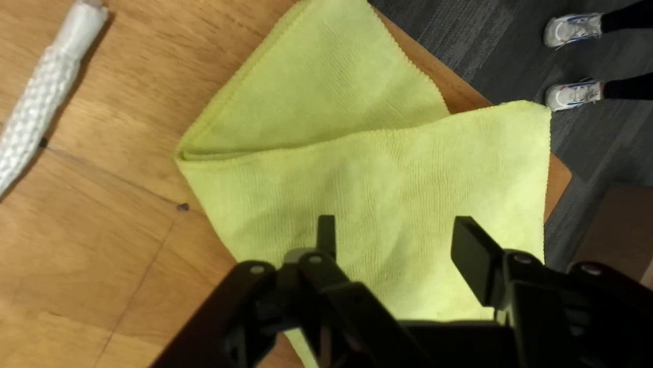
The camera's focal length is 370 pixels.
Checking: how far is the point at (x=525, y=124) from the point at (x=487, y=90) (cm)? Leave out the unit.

118.3

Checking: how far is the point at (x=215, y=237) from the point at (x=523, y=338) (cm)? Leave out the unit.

16.4

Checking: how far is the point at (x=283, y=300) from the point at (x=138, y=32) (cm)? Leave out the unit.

14.4

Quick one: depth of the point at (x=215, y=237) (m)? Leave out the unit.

0.206

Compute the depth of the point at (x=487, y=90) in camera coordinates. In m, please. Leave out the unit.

1.307

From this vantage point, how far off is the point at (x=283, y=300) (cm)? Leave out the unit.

11.4

